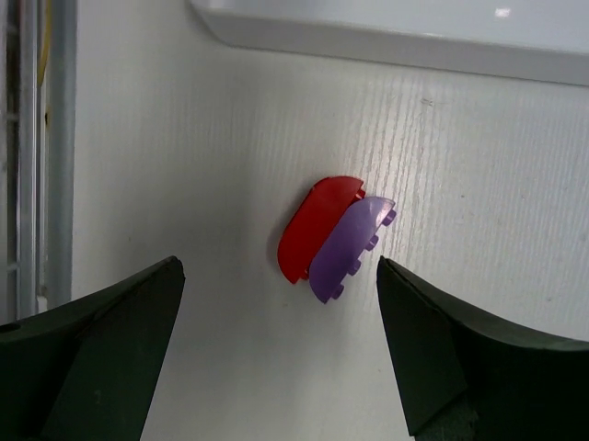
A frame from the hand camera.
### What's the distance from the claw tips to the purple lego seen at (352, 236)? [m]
about 0.050 meters

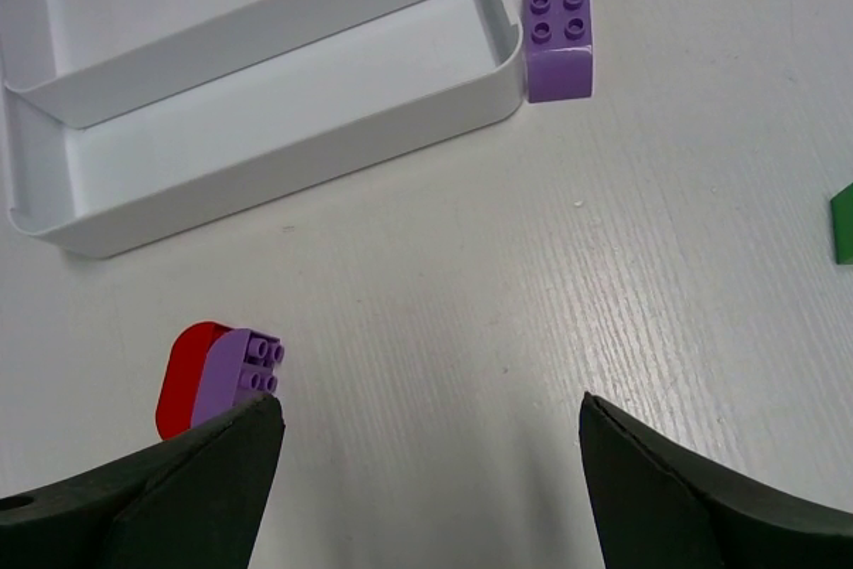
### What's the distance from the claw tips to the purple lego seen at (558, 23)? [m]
about 0.218 meters

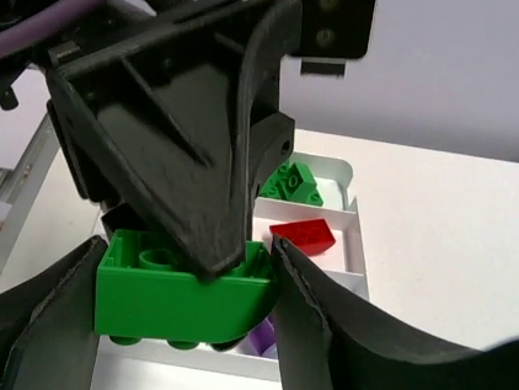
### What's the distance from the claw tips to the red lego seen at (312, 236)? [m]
about 0.365 meters

